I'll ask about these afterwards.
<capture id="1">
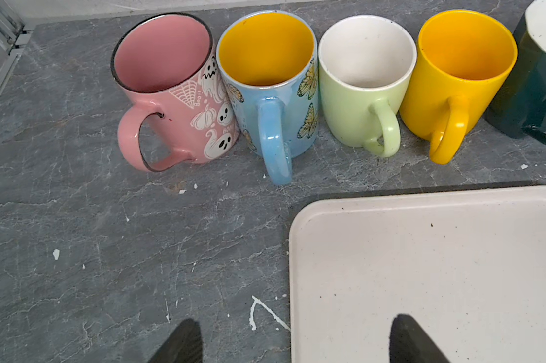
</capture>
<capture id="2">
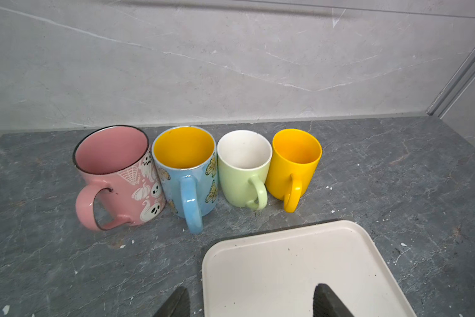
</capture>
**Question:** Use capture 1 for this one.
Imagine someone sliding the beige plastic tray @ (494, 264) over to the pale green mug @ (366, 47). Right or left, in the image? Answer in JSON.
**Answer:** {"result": "left"}

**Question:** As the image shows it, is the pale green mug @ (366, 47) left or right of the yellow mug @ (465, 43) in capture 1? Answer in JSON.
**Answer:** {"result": "left"}

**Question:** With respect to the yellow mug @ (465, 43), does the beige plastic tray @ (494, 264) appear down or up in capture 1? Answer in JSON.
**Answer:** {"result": "down"}

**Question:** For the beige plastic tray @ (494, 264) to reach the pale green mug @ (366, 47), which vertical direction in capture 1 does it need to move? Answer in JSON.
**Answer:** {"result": "up"}

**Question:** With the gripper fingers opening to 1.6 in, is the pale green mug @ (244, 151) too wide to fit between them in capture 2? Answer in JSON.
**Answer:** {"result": true}

